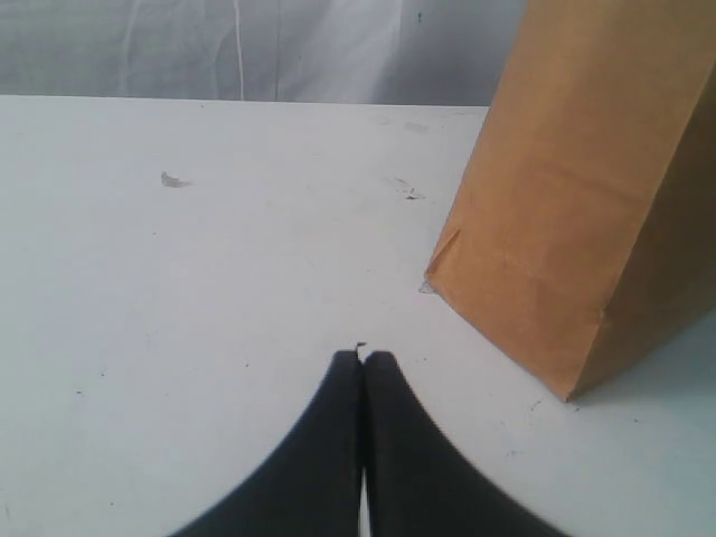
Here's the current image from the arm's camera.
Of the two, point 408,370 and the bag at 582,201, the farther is point 408,370.
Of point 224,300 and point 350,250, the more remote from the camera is point 350,250.
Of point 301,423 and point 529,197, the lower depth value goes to point 301,423.
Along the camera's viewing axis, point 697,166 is 27.0 centimetres out.
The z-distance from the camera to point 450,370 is 35.4 centimetres.
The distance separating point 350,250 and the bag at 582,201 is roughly 20.8 centimetres.
